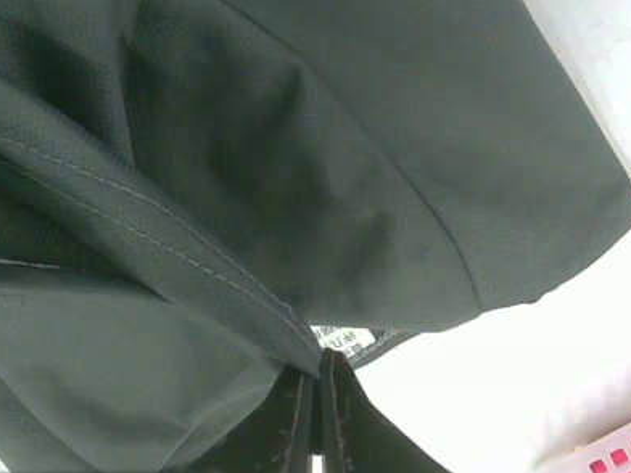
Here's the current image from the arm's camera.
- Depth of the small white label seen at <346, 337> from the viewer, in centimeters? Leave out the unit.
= 23.3
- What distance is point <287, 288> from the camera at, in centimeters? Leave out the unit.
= 20.4
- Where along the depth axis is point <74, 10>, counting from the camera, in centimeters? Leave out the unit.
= 15.1
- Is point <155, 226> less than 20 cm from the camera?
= Yes.
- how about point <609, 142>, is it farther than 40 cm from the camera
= No.
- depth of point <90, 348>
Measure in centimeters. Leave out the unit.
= 20.0
